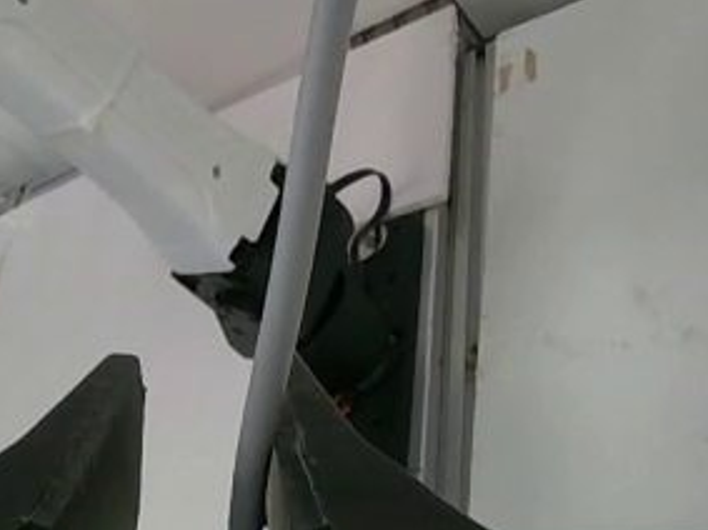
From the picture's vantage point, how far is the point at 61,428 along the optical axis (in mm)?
106

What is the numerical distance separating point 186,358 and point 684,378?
0.344 meters

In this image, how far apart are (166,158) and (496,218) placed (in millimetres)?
228

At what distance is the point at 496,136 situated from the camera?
2.095 ft

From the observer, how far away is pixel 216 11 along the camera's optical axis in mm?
786

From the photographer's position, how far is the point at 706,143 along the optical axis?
1.770 ft

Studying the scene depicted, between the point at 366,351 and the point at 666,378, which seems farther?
the point at 366,351

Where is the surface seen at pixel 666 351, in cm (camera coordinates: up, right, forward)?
(-4.0, 14.5, 48.3)

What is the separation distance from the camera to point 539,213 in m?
0.580

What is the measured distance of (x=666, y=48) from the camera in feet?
1.952

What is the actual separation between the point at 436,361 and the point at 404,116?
0.210 metres

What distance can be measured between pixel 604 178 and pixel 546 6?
0.247 meters

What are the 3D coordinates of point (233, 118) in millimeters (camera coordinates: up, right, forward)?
(125, -104, 838)

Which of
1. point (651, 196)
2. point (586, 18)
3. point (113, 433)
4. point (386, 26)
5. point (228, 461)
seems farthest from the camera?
point (386, 26)

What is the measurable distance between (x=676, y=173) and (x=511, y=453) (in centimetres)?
17.3

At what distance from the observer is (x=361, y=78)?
757mm

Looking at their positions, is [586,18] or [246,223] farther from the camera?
[586,18]

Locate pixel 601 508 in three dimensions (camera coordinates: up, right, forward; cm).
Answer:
(-10.8, 10.9, 45.6)

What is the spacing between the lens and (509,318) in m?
0.548

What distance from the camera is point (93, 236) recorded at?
87.4cm

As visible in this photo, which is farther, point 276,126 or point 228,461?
point 276,126

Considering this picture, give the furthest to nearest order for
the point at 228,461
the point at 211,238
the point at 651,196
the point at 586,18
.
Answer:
1. the point at 586,18
2. the point at 228,461
3. the point at 651,196
4. the point at 211,238

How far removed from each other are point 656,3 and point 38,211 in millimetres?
621
